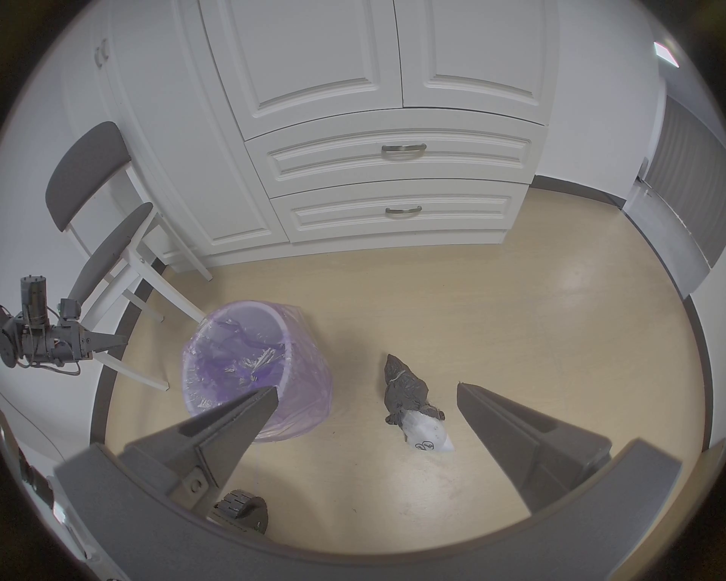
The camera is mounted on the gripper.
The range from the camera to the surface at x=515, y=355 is 0.429 m.
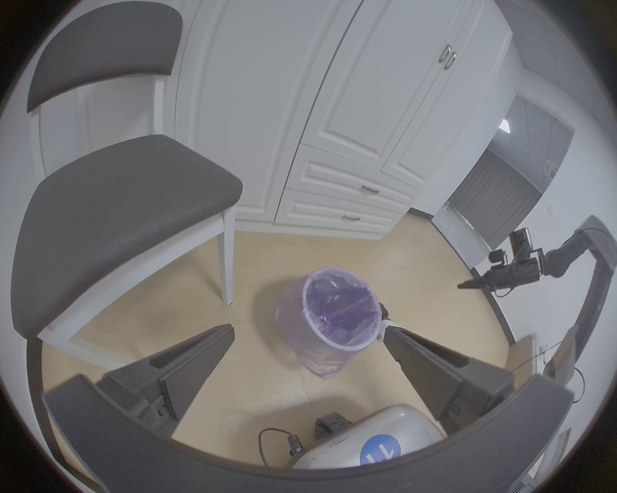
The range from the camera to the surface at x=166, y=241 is 0.179 m.
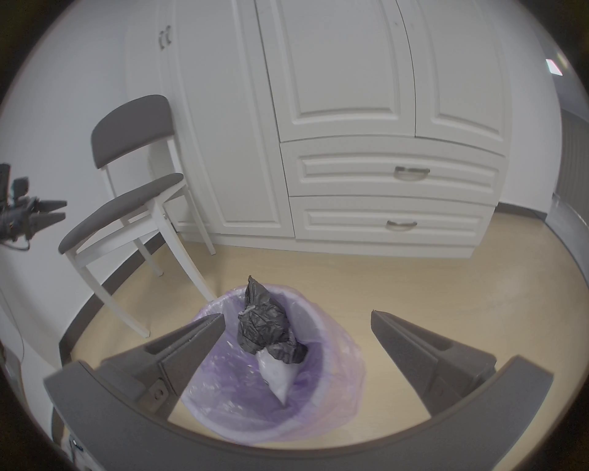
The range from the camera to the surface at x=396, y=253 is 0.578 m.
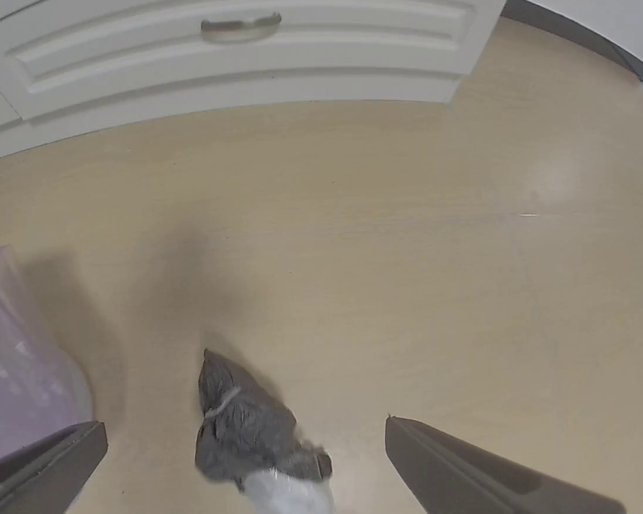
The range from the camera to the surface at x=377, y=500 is 0.303 m.
